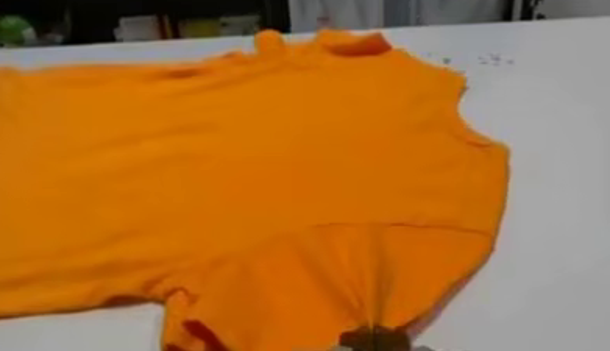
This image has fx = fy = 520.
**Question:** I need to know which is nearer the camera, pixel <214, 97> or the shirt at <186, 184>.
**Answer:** the shirt at <186, 184>

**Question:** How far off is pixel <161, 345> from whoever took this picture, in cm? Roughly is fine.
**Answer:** roughly 25 cm

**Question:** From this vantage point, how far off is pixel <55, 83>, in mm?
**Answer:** roughly 604 mm

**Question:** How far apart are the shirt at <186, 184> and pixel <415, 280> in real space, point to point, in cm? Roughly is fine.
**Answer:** roughly 19 cm

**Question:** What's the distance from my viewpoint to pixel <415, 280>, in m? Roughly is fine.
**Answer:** roughly 0.27 m

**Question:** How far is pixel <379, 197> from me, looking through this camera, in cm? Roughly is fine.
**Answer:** roughly 35 cm

